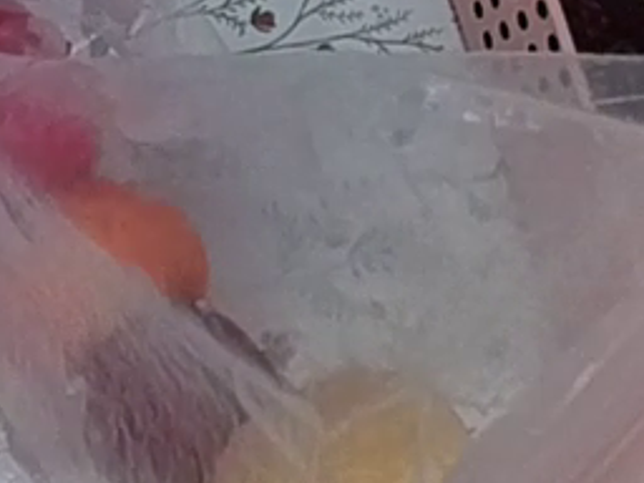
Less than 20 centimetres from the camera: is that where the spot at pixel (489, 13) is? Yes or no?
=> No
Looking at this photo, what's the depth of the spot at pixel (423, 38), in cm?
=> 38.9
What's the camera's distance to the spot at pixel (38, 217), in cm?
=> 20.5
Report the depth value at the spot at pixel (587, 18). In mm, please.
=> 350
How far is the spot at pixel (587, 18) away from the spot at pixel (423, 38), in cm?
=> 7.8
